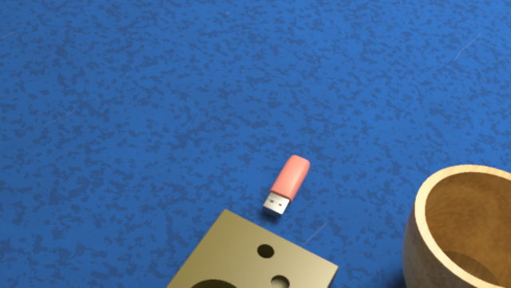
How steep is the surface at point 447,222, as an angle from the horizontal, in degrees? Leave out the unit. 74
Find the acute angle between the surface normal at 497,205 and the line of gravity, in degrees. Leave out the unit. 83
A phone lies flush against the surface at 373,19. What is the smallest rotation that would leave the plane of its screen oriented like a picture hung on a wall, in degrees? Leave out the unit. 90
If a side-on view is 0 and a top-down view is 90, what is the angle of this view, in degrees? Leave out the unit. 45
